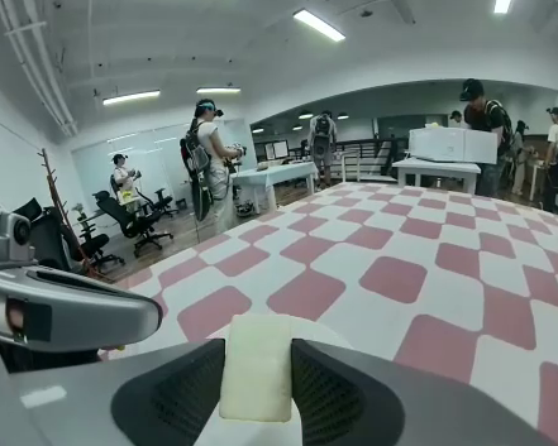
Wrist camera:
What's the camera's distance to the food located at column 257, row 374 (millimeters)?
~79 mm

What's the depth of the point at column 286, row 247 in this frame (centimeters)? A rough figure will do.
~33 cm

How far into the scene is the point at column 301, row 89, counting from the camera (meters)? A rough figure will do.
~4.41 m

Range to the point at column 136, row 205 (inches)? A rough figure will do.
~110 in

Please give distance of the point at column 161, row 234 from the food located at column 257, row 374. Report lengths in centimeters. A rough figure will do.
~326 cm

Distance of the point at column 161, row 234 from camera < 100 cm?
no

